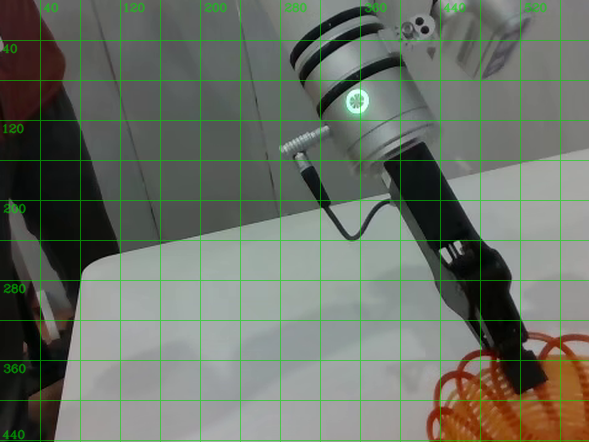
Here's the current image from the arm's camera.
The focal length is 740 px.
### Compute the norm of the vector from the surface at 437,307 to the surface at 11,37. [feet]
3.0

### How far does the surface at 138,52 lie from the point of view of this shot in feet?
6.6

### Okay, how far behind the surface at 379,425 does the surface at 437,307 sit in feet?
0.4

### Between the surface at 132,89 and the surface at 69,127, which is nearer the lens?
surface at 69,127

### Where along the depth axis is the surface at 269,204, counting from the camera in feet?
7.5

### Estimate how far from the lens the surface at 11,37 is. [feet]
3.9

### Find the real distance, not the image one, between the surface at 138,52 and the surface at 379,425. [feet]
5.7

